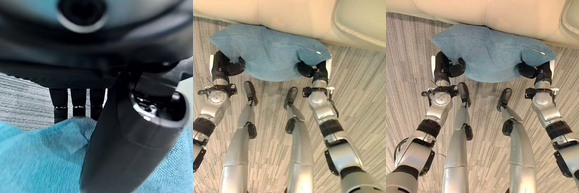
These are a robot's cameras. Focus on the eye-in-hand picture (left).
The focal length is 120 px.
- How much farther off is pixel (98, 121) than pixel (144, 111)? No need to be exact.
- Pixel (98, 121) sits 25 millimetres further back.
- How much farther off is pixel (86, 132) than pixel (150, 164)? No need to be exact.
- Pixel (86, 132) sits 42 millimetres further back.
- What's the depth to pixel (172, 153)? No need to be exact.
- The depth is 104 millimetres.
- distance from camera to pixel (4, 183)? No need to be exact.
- 85 millimetres or so.
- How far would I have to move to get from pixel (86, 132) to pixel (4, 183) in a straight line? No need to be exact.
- ~72 millimetres
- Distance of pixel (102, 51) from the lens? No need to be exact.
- Its depth is about 56 millimetres.
